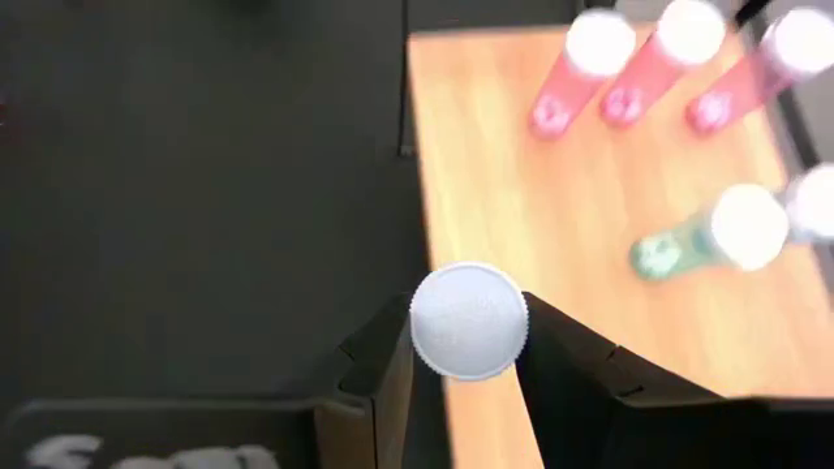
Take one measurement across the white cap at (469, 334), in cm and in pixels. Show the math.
True size ≈ 2.9 cm
Opposite edges: (469, 261), (469, 381)
Size in the image = 381 - 261 = 120 px
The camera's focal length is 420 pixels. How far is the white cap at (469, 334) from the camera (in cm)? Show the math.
Depth = focal length * true size / size in the image = 420 * 2.9 / 120 = 10.2 cm
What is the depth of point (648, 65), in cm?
19.1
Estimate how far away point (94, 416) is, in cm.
3.5
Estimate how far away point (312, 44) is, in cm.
40.2
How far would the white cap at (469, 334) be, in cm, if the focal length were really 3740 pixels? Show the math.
Depth = focal length * true size / size in the image = 3740 * 2.9 / 120 = 90.4 cm
